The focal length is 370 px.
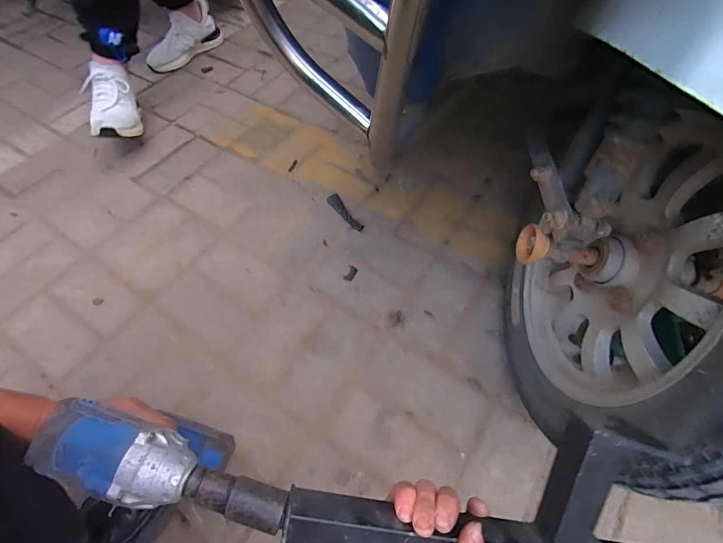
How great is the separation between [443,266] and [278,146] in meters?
0.510

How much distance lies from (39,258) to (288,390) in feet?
1.989

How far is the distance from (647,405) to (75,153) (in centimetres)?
122.1

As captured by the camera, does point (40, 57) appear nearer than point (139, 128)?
No

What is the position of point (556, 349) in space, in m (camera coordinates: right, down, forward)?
(0.266, 0.107, 0.520)

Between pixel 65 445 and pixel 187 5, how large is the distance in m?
1.231

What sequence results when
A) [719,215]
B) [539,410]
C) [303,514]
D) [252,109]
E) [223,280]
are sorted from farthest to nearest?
1. [252,109]
2. [223,280]
3. [539,410]
4. [719,215]
5. [303,514]

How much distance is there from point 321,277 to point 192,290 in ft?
0.806

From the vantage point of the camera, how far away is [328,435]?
55.4 centimetres

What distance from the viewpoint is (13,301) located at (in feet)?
2.297

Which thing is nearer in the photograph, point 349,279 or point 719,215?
point 719,215

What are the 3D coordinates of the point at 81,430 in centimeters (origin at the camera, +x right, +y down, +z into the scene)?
(-22.0, 12.5, 28.7)

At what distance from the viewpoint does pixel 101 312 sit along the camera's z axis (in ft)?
2.233

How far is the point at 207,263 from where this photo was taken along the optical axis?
2.419ft

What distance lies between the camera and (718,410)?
10.76 inches

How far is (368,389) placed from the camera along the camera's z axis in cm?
59.5

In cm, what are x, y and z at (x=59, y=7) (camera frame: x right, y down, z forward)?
(-111.1, -96.9, 134.9)

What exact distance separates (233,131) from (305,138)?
0.189 m

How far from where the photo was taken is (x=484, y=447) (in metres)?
0.551

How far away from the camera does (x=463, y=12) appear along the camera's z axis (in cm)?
40.5

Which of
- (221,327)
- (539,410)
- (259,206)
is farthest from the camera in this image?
(259,206)

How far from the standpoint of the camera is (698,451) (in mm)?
283

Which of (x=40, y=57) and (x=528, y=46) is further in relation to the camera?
(x=40, y=57)
